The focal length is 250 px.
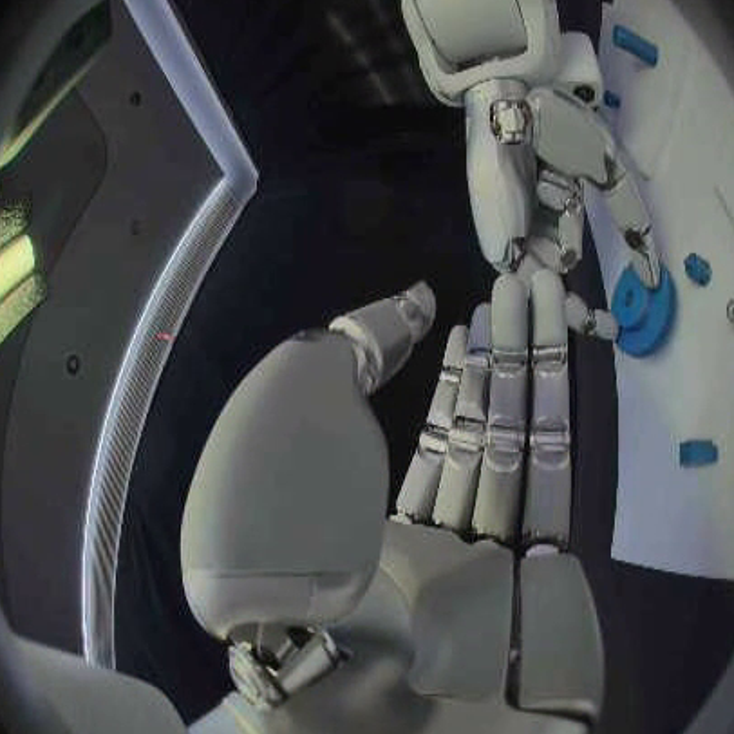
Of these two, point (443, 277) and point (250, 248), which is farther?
point (250, 248)

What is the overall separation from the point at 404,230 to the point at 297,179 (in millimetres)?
811

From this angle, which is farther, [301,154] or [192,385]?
[301,154]

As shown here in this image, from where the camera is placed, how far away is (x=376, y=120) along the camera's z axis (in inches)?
42.51

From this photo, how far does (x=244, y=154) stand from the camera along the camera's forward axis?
1293 mm

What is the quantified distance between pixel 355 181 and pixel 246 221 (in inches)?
26.00

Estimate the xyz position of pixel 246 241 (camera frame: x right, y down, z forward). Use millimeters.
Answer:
(-637, -532, 1159)

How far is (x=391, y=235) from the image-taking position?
871 millimetres

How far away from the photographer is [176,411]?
2.902ft

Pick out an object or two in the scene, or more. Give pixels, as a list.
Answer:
- gear (640,308)

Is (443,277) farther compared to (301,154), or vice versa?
(301,154)

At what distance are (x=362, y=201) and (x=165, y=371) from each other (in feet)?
3.75

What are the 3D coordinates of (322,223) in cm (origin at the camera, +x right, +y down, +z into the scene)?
(-20.0, -51.0, 101.9)

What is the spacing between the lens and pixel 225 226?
1.23 meters

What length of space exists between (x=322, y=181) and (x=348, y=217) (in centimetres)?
35.9

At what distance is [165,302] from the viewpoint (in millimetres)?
966

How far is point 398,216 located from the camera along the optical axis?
2.939 ft

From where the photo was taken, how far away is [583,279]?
0.26 meters
